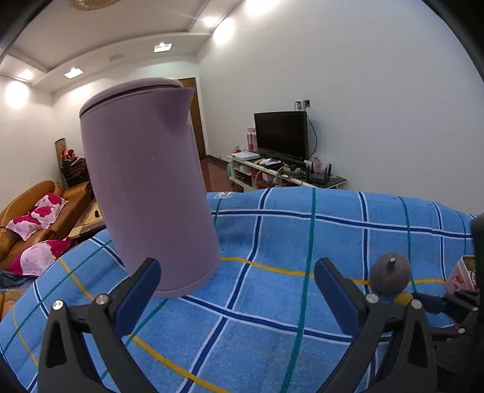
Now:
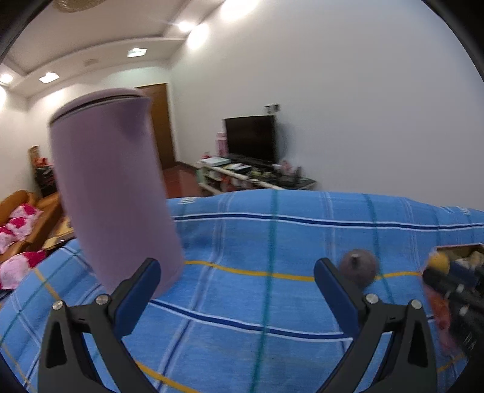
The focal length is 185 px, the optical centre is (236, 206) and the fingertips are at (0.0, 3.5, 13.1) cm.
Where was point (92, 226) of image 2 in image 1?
[126, 216]
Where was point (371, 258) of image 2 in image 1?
[405, 263]
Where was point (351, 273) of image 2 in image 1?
[385, 277]
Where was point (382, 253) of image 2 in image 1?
[414, 259]
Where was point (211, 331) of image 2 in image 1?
[246, 330]
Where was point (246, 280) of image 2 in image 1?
[282, 279]
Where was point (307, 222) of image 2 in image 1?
[342, 222]
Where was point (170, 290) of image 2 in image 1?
[205, 287]
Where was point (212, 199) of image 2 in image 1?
[248, 195]
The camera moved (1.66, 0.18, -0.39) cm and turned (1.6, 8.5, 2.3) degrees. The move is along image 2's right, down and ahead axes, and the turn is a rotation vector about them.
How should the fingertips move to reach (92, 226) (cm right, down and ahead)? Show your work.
In image 1: (126, 216)
Lens distortion: too large to triangulate
Depth by eye ≈ 13.7 cm
Right of the camera ≈ -13.9 cm
Down from the camera ≈ 1.9 cm
From the fingertips = (right, down, depth) - fingertips = (-13.9, 1.9, 13.7) - (0.0, 3.5, 13.1) = (-13.9, -1.6, 0.6) cm
If I closed now, would that point be between the fingertips? no
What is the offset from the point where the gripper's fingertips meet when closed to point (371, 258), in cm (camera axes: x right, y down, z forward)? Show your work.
In image 1: (405, 263)
Lens distortion: too large to triangulate
Depth by eye ≈ 15.9 cm
Right of the camera ≈ 14.8 cm
Down from the camera ≈ 5.7 cm
From the fingertips = (right, down, depth) - fingertips = (14.8, 5.7, 15.9) - (0.0, 3.5, 13.1) = (14.8, 2.2, 2.8) cm
If I closed now, would that point be between the fingertips? no
